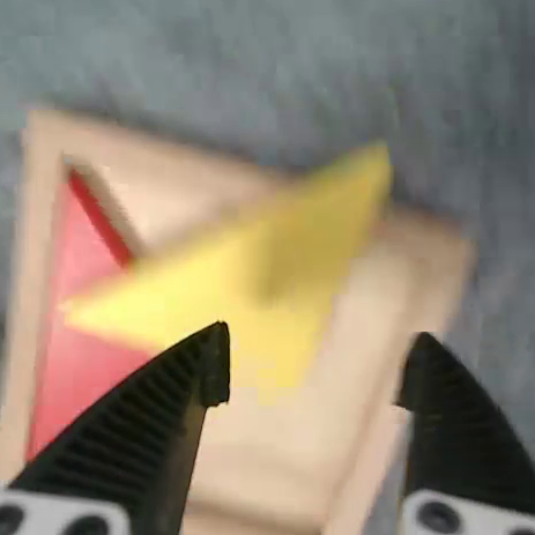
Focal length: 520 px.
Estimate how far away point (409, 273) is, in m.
0.152
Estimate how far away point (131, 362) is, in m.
0.163
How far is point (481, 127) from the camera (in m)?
0.145
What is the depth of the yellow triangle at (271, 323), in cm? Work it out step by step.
Actual size ≈ 5.5 cm
Edges: (221, 225), (300, 380)
Apparent size = √((300 − 221)² + (380 − 225)²) = 174 px
Depth = focal length × actual size / apparent size = 520 × 5.5 / 174 = 16.4 cm
